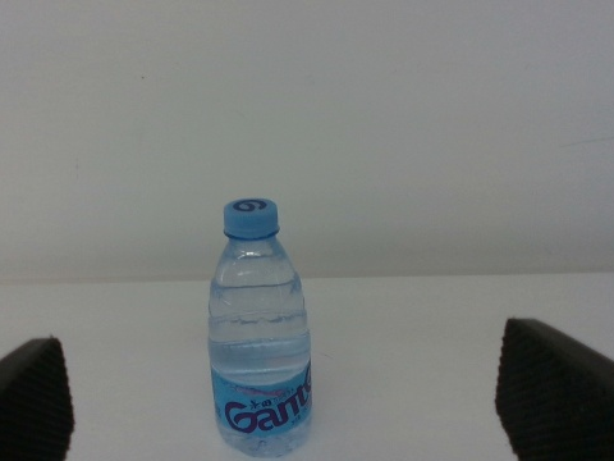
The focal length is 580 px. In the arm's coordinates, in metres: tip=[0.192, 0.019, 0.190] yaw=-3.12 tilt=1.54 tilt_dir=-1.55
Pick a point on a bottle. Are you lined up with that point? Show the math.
Bottle: at (259, 331)
Going straight down, the gripper lands: below the image
Offset right in the image ~ -0.007 m
Offset up in the image ~ 0.190 m
Image right, in the arm's axes = (cos(yaw), sin(yaw)) = (cos(-3.12), sin(-3.12)) = (-1.000, -0.022)
Image up, in the arm's axes = (-sin(yaw), cos(yaw)) = (0.022, -1.000)
Move = offset right * image right + offset up * image up = -0.007 * (-1.000, -0.022) + 0.190 * (0.022, -1.000) = (0.011, -0.190) m
Target = tip + move = (0.192, 0.019) + (0.011, -0.190) = (0.203, -0.171) m
Length of the move = sqrt(0.011**2 + (-0.190)**2) = 0.190 m
Lined up (within 0.02 m)? 0.190 >= 0.02, so no
